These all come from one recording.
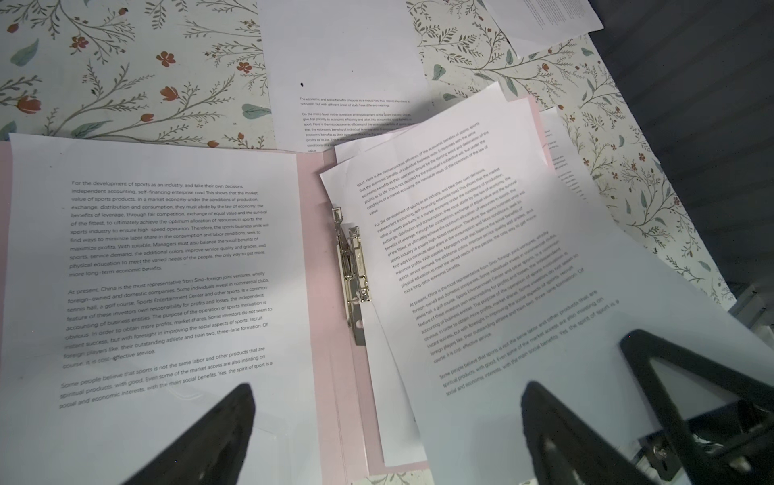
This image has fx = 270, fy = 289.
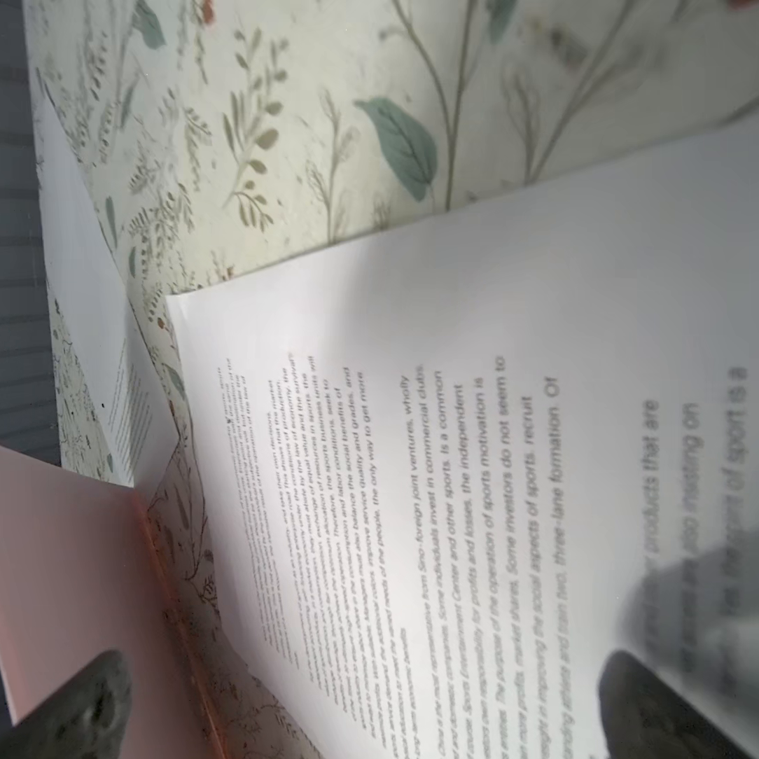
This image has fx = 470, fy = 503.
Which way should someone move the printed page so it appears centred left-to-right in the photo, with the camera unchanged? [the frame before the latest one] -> right
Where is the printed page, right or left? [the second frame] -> left
